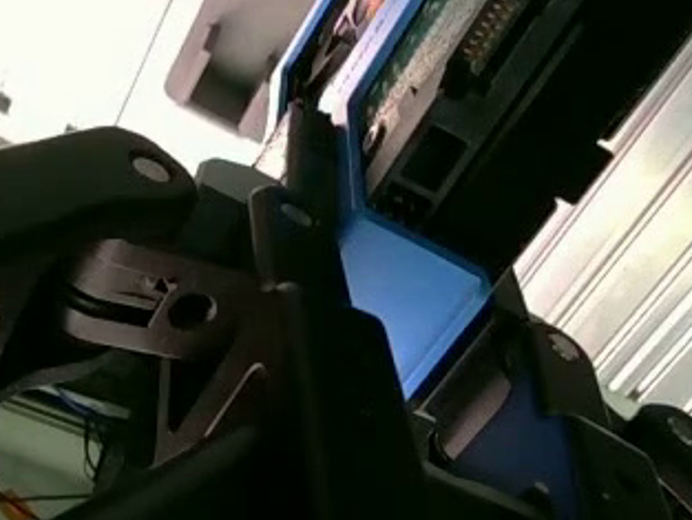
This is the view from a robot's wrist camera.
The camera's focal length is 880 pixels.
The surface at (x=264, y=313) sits 9.8 cm from the camera.
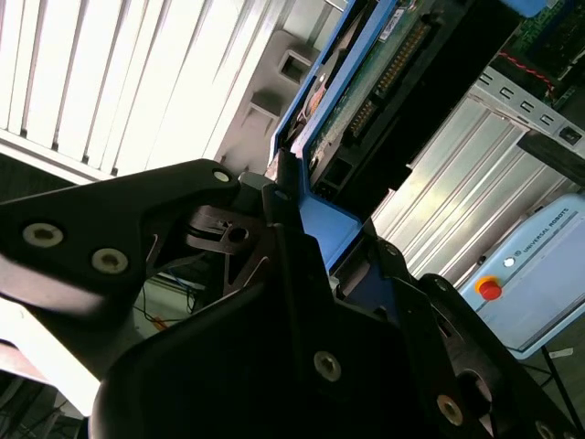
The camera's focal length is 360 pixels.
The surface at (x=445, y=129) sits 46.4 cm from the camera.
